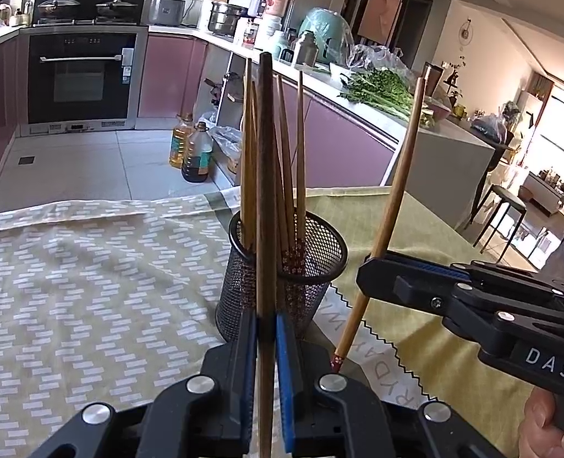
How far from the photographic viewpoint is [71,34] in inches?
62.53

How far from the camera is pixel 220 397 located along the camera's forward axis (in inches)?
2.97

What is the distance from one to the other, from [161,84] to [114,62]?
15.35 inches

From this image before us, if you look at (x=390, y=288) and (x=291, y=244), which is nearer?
(x=390, y=288)

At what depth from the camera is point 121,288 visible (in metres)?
0.276

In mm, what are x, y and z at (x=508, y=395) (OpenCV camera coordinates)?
(254, 181, 279)

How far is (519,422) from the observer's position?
0.249 m

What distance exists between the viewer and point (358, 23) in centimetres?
316.1

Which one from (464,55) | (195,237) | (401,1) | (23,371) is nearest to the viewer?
(23,371)

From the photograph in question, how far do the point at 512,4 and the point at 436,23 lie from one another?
1.213 m

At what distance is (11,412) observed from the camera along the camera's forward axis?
0.150 m

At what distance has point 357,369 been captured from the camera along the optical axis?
0.871 feet

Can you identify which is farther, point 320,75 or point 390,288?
point 320,75

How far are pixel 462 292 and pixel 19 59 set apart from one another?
8.007 feet

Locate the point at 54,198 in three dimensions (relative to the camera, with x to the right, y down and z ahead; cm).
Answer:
(-112.9, -15.4, 140.9)

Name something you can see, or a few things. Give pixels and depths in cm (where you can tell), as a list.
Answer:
- oven (77, 79): 179.4 cm
- mesh holder (287, 283)
- tablecloth (69, 295): 24.8 cm

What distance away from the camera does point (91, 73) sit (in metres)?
1.826
